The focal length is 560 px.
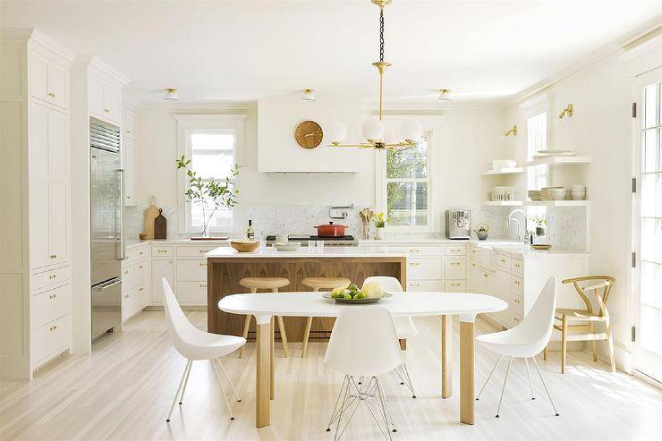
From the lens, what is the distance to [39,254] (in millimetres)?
4527

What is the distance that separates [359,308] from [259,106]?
15.3 ft

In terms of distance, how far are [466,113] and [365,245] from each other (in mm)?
2373

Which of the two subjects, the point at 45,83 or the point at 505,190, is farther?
the point at 505,190

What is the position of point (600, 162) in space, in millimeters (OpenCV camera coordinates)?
(2416, -521, 5043)

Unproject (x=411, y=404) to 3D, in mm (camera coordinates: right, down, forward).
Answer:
(551, 1253, 3828)

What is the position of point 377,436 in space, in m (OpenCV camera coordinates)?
(0.27, 1.26, 3.29)

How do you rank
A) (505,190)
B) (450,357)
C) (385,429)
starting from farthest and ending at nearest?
(505,190) → (450,357) → (385,429)

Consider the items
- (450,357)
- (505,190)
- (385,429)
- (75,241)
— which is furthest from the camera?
(505,190)

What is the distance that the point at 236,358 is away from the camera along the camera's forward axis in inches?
196

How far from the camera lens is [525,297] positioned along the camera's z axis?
17.4ft

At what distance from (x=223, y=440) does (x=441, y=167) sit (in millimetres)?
5398

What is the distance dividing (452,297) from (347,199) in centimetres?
408

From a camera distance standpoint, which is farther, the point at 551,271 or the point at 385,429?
the point at 551,271

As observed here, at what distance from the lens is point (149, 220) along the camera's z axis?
7.59 meters

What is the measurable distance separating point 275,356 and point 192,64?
9.55 feet

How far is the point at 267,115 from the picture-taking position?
7.18m

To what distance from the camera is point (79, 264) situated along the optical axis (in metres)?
5.16

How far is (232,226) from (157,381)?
3.57 metres

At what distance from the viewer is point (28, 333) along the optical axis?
4.34m

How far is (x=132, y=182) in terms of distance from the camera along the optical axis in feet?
24.1

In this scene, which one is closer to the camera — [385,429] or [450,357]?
[385,429]

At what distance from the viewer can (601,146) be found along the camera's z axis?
503cm
